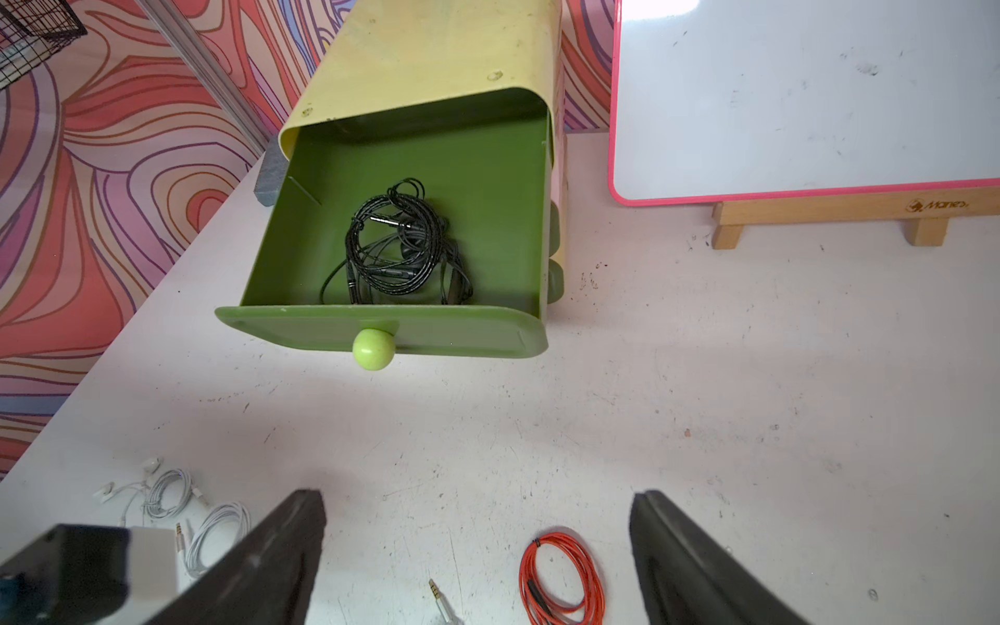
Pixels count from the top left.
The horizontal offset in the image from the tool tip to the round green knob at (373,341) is 6.3 centimeters left.
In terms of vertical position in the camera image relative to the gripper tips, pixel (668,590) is further down.
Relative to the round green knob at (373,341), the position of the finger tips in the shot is lower.
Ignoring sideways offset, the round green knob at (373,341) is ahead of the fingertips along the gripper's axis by 10.5 centimeters.
